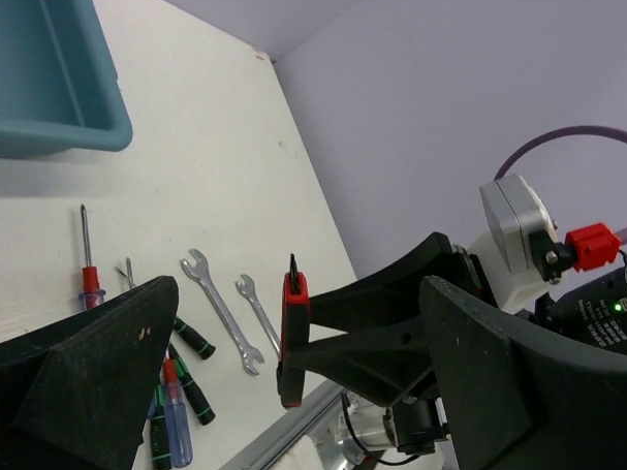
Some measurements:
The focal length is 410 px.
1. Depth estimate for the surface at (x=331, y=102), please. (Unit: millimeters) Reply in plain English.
About 941 mm.
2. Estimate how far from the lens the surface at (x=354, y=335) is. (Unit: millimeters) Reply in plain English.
251 mm, roughly.
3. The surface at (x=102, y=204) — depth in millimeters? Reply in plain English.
442 mm.
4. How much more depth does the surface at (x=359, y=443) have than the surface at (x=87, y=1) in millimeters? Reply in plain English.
The surface at (x=359, y=443) is 188 mm farther back.
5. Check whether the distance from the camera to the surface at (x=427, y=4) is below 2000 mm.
yep
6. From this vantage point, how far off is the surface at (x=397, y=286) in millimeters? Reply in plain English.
268 mm or so.
